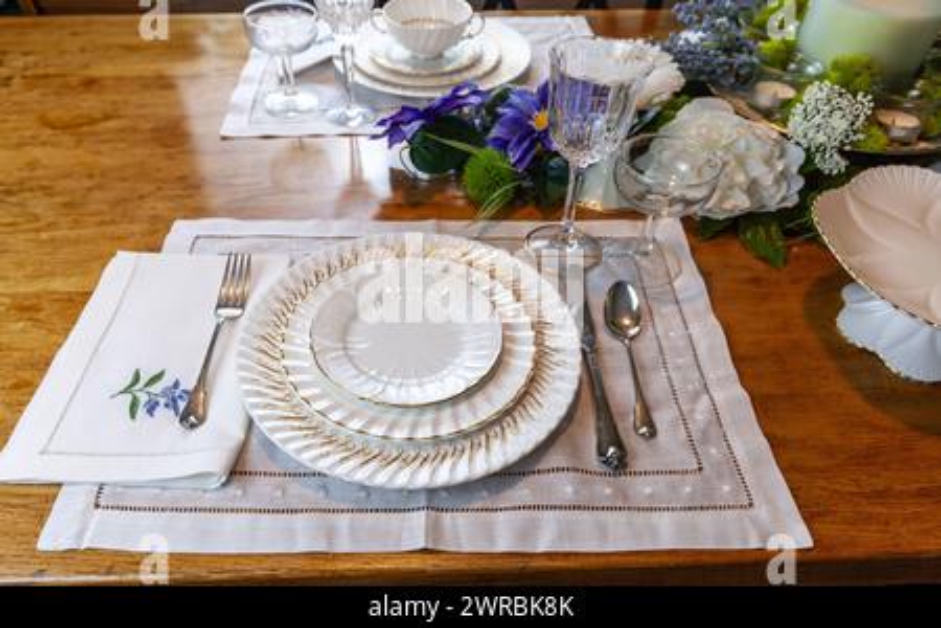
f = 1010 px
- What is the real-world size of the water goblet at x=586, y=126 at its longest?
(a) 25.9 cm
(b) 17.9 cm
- (b) 17.9 cm
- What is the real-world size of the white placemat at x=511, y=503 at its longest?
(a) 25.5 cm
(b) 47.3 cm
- (b) 47.3 cm
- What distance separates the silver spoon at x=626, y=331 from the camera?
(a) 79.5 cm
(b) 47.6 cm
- (a) 79.5 cm
